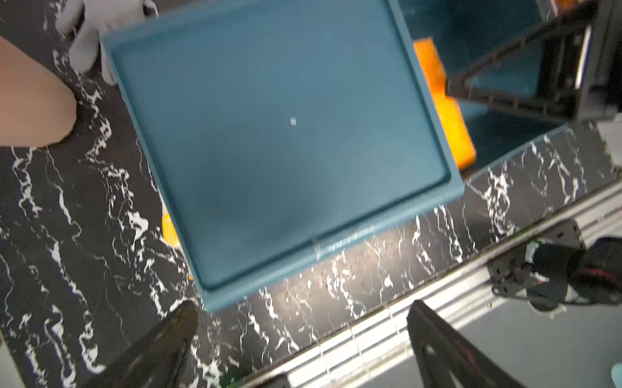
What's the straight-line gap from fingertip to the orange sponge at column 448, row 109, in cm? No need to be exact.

I estimate 20 centimetres.

